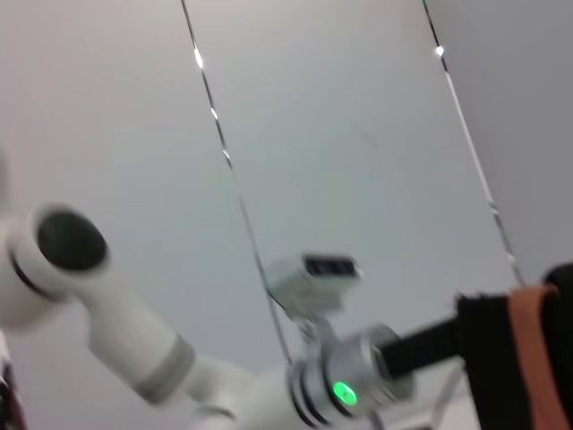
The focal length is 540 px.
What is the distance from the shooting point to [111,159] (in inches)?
32.39

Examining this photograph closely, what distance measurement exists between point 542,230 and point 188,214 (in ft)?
1.728

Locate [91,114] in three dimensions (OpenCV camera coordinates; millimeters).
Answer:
(-304, -155, 828)

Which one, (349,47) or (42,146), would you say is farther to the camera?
(349,47)

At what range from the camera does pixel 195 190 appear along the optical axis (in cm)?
83.5

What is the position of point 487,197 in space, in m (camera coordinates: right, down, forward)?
(0.322, -0.031, 0.900)

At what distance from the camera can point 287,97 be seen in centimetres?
87.9

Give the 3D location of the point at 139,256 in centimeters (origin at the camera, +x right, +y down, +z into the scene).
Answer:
(-22.8, 6.0, 80.8)

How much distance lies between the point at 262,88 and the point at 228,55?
0.245ft

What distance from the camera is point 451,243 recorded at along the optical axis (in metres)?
0.882

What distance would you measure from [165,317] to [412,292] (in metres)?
0.383

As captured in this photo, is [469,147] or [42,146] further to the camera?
[469,147]

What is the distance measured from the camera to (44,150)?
0.810m

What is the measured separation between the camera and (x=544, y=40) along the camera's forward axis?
0.714 m

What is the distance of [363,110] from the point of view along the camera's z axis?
0.895 meters

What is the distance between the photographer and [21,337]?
0.786m

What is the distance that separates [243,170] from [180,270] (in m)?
0.181

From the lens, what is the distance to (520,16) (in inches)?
29.28

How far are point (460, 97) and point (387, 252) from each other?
0.949ft

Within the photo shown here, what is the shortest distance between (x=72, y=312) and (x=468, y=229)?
24.69 inches
